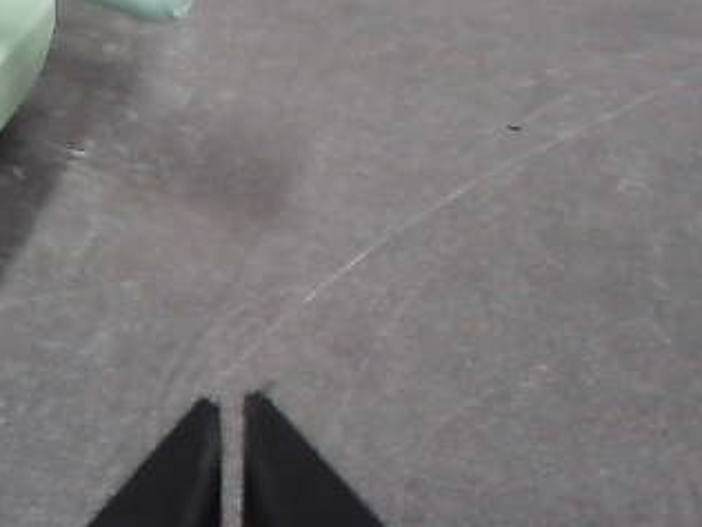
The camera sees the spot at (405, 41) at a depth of 51.2 centimetres.
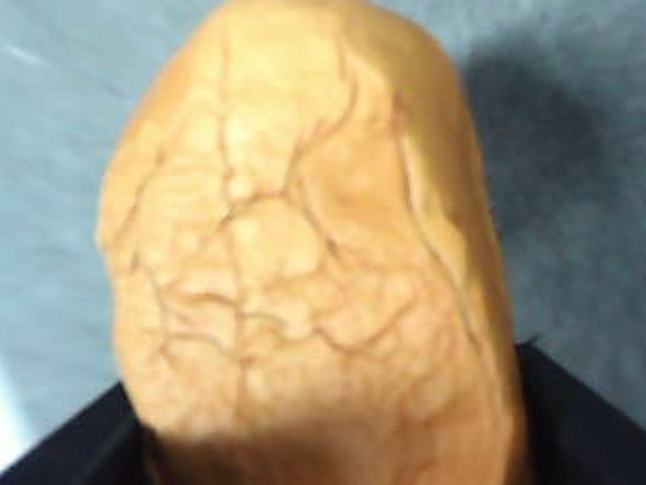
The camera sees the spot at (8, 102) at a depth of 19.8 centimetres.
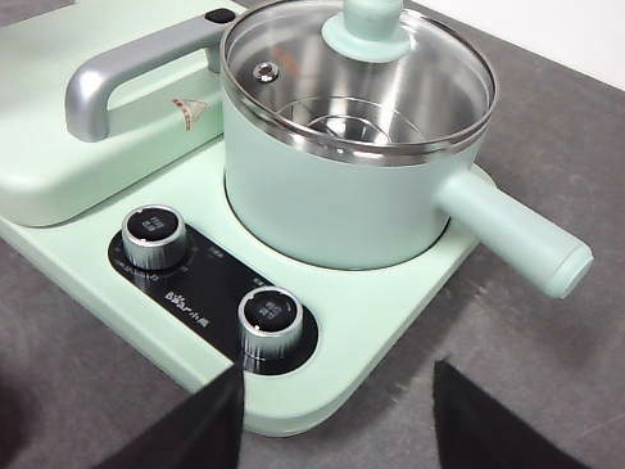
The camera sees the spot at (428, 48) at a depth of 34.7 centimetres.
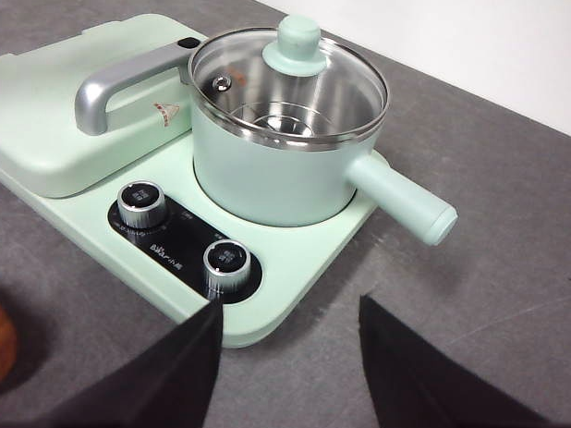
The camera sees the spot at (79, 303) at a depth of 32.9 centimetres.
